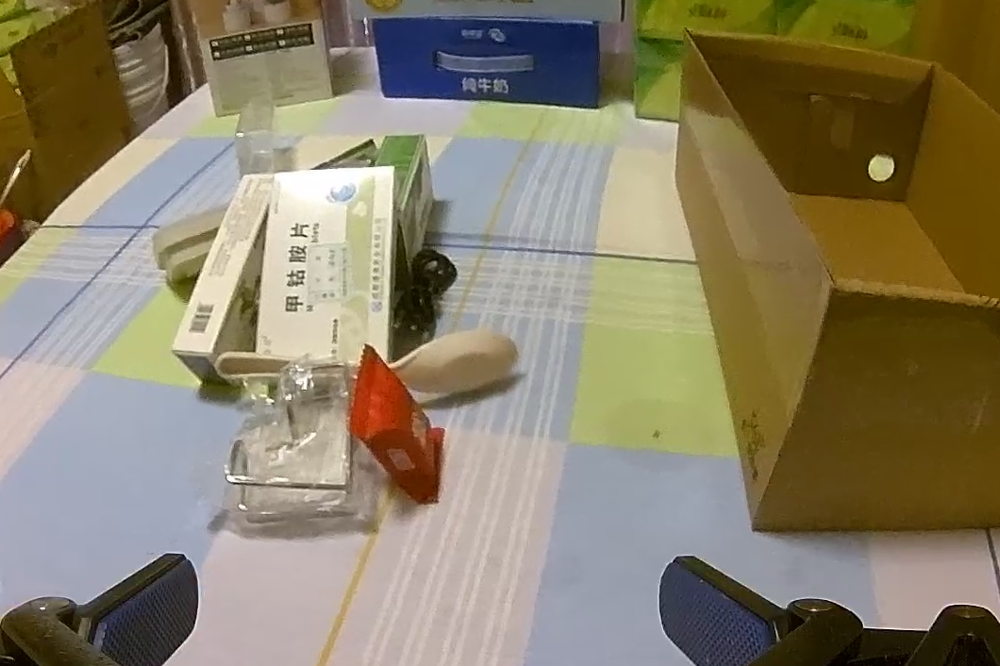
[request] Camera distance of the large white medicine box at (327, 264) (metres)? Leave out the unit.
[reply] 0.368
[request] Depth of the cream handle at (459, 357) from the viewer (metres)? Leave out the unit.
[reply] 0.346
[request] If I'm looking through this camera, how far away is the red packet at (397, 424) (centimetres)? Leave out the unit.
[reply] 29.2
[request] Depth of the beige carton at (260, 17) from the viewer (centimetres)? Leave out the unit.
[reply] 63.1
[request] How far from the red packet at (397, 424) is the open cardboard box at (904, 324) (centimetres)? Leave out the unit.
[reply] 20.0
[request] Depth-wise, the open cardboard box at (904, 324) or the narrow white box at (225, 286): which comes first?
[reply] open cardboard box
